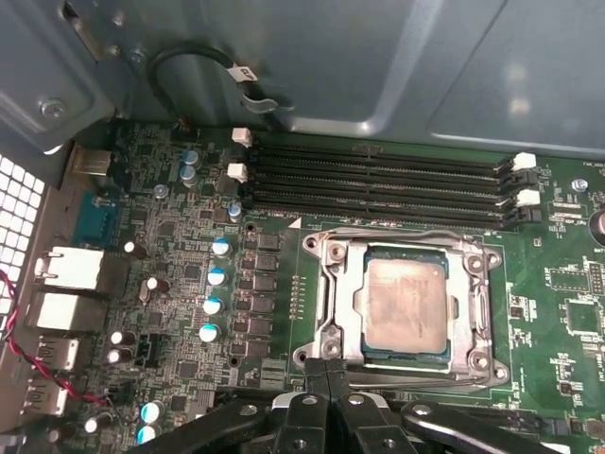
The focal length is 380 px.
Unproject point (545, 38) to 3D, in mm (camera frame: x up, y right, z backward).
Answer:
(71, 91, -137)

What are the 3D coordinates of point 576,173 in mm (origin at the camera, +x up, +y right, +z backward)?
(32, 155, -209)

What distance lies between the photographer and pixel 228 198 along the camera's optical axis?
198 mm

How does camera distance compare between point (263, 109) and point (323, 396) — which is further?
point (263, 109)

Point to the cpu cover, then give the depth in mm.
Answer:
(331,285), 182 mm

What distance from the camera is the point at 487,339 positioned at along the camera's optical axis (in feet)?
0.58

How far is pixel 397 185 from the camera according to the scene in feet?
0.67

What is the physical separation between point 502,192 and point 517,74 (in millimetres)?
64

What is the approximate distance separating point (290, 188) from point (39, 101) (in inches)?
4.42

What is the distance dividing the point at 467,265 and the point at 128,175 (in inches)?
7.14

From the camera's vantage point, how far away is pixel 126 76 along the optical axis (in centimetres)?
16.2

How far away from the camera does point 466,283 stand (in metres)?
0.18

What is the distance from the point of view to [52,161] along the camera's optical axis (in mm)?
162

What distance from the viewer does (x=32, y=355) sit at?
157 millimetres

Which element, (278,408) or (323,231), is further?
(323,231)

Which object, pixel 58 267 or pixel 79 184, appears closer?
pixel 58 267

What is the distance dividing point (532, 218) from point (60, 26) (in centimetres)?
20.9

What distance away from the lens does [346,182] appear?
20.3 centimetres
